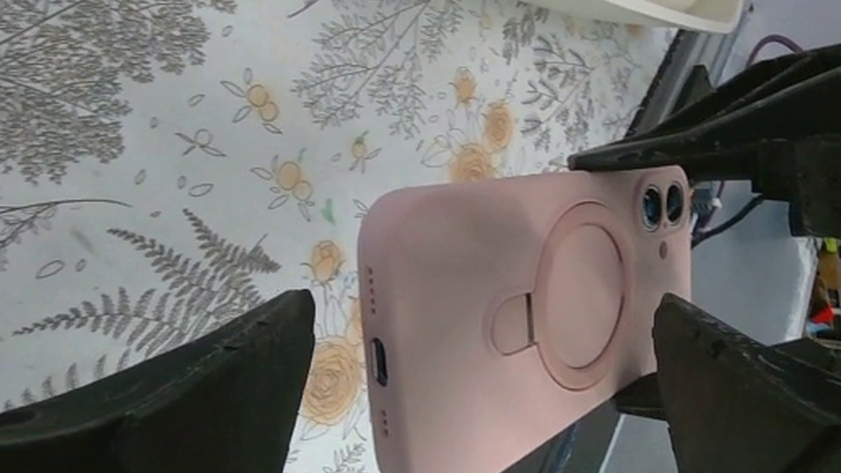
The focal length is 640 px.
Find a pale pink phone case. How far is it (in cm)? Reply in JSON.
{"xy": [511, 291], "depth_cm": 16.1}
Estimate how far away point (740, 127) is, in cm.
16.6
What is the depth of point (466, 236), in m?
0.148
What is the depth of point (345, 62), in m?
0.307
